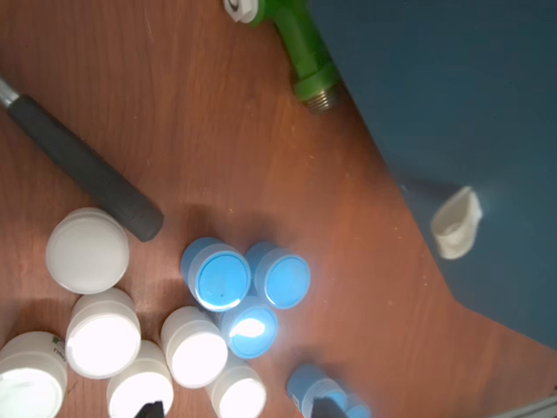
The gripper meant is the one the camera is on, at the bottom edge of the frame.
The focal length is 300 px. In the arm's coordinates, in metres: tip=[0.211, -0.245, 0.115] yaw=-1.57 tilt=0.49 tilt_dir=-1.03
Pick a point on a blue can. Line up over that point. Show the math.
Blue can: pixel (213, 266)
Going straight down, the gripper lands at: (172, 291)
Error right in the image ~ 0.016 m
Error up in the image ~ 0.023 m
Image right, in the arm's axes = (cos(yaw), sin(yaw)) = (cos(-1.57), sin(-1.57)) = (0.001, -1.000)
Image up, in the arm's axes = (-sin(yaw), cos(yaw)) = (1.000, 0.001)
Move = error right * image right + error up * image up = 0.016 * (0.001, -1.000) + 0.023 * (1.000, 0.001) = (0.023, -0.016) m
Goal = tip + move = (0.211, -0.245) + (0.023, -0.016) = (0.234, -0.261) m
Length of the move = sqrt(0.023**2 + (-0.016)**2) = 0.028 m
Already lined up (within 0.02 m)? 0.028 >= 0.02, so no
